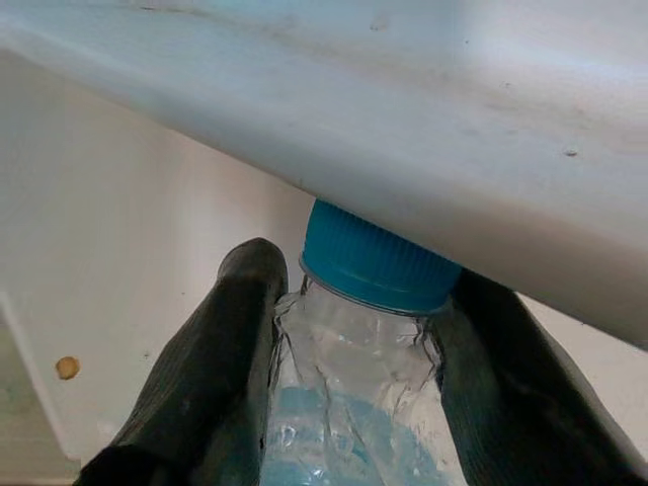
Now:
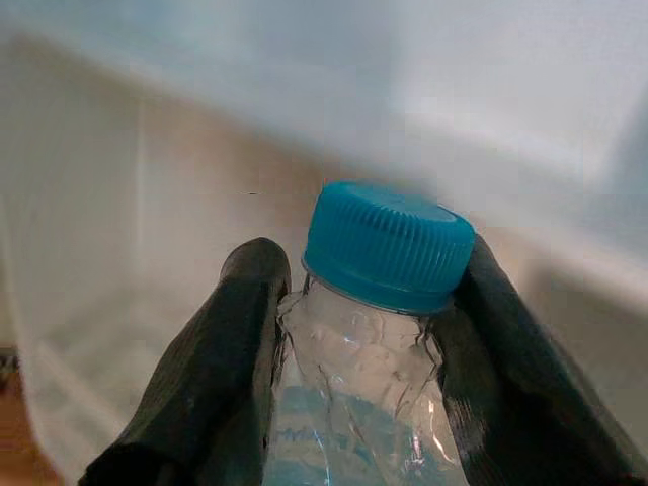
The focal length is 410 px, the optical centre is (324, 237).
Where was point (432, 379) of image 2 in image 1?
moved
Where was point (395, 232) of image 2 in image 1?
moved
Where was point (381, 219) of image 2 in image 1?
moved
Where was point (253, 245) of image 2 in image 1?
on the gripper
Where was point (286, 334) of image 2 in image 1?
moved
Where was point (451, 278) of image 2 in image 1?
on the gripper
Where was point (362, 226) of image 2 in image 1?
moved
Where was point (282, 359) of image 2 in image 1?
moved
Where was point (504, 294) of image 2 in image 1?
on the gripper
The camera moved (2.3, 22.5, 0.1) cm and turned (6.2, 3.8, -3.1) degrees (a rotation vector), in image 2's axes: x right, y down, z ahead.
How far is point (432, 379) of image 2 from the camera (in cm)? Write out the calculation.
In image 1: it moved, so can't triangulate
Depth by eye ~ 8.2 cm
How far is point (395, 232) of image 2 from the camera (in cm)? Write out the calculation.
In image 1: it moved, so can't triangulate
Depth by eye ~ 6.5 cm
